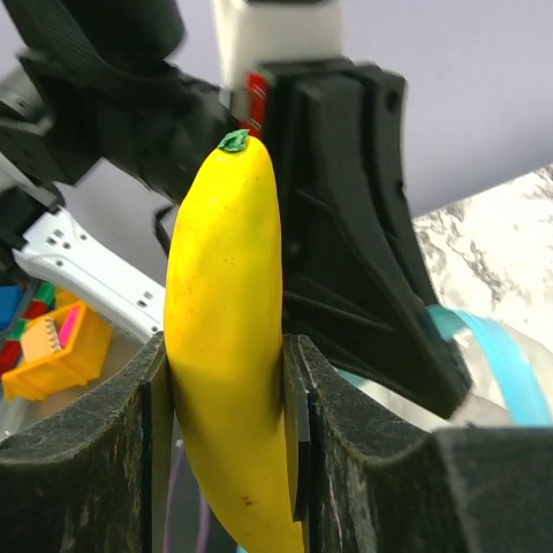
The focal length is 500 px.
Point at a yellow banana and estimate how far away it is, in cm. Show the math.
Location: (222, 300)
Opposite edges: (167, 349), (280, 341)
Size in pixels = sqrt((280 - 167)^2 + (349 - 341)^2) = 113 px
Real size ≈ 2.7 cm
Depth = focal length * real size / size in pixels = 500 * 2.7 / 113 = 11.9 cm
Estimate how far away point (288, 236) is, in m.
0.179
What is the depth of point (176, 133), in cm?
20.3
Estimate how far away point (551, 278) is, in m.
0.505
